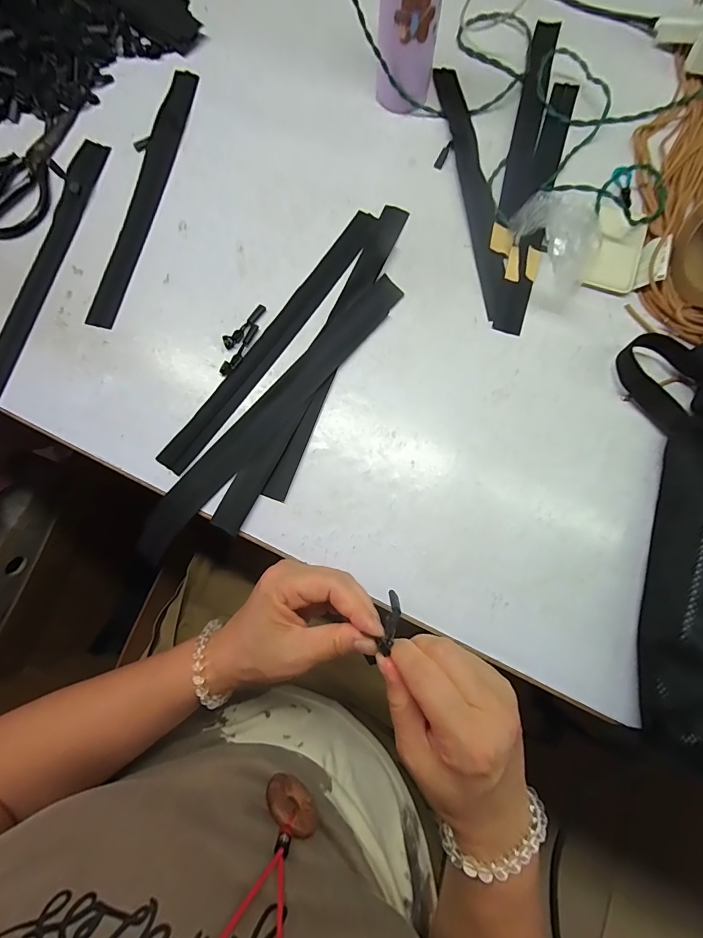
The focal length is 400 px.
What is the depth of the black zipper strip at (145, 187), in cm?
45.7
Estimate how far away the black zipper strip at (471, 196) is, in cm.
45.5
